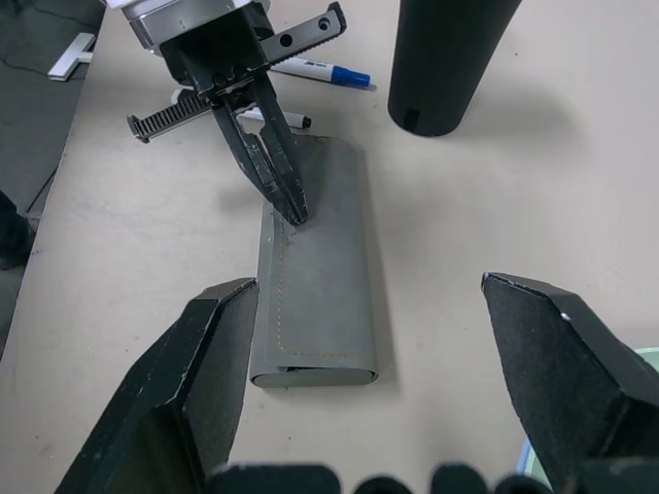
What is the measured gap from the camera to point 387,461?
0.581ft

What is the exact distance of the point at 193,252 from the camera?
9.23 inches

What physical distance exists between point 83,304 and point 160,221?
0.06 m

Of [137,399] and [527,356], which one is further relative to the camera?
[527,356]

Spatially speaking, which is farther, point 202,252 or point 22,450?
point 202,252

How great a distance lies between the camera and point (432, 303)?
0.22 metres

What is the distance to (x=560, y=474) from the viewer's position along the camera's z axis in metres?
0.07

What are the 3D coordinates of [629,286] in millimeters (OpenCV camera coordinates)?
(176, 20, 231)

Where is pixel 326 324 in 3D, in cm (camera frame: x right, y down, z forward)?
(0.1, 3.3, 18.3)

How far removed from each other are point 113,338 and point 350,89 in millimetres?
246

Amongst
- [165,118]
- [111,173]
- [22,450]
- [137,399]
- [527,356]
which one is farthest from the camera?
[111,173]

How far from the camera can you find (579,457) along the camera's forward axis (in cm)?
6.7

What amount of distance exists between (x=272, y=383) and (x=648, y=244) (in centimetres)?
24.2

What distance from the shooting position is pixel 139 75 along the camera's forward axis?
1.067 ft

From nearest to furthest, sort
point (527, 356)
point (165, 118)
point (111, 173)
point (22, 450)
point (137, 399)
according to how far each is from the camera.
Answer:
1. point (137, 399)
2. point (527, 356)
3. point (22, 450)
4. point (165, 118)
5. point (111, 173)

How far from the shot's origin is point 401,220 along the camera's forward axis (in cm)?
24.9

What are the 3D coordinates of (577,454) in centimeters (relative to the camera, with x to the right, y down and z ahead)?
(4.2, 3.4, 6.7)

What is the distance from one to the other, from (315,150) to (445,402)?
15.3cm

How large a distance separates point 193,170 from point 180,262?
0.07m

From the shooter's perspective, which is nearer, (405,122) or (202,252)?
(202,252)

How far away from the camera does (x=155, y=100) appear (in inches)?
12.17

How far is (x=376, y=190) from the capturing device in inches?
10.31

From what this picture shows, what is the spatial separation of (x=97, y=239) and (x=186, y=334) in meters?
0.20
